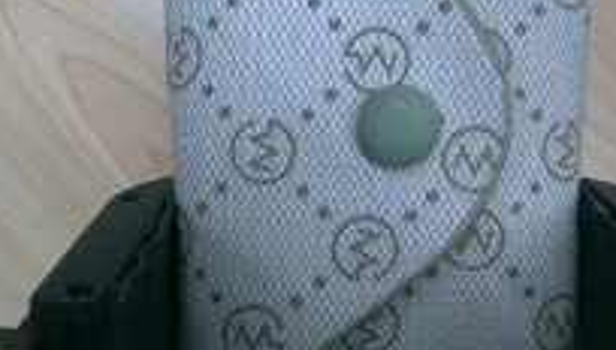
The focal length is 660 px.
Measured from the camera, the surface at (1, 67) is 0.196m away.
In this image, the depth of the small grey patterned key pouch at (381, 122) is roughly 0.074m.
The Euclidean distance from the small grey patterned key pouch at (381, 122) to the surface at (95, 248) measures 0.035m.
